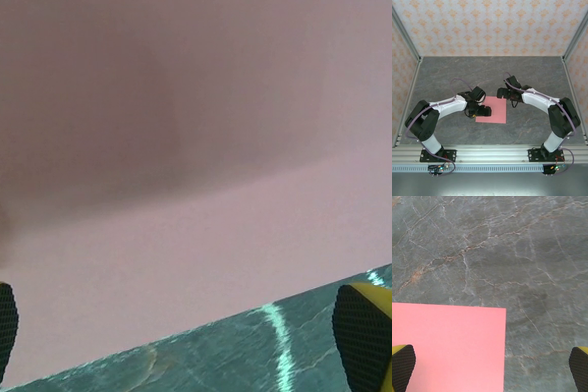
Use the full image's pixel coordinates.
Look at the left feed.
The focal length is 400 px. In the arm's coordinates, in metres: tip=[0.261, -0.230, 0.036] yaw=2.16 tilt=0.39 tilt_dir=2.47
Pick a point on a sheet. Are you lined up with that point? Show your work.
Sheet: pixel (185, 90)
Where the gripper would land: (142, 244)
Offset right in the image ≈ 0.013 m
Offset up in the image ≈ 0.044 m
Image right, in the arm's axes = (cos(yaw), sin(yaw)) = (cos(2.16), sin(2.16)) = (-0.556, 0.831)
Image up, in the arm's axes = (-sin(yaw), cos(yaw)) = (-0.831, -0.556)
Move = offset right × image right + offset up × image up = 0.013 × (-0.556, 0.831) + 0.044 × (-0.831, -0.556) = (-0.044, -0.014) m
New position = tip + move = (0.261, -0.230) + (-0.044, -0.014) = (0.217, -0.244) m
Length of the move = √((-0.044)² + (-0.014)²) = 0.046 m
Lined up (within 0.02 m)? 0.046 ≥ 0.02, so no
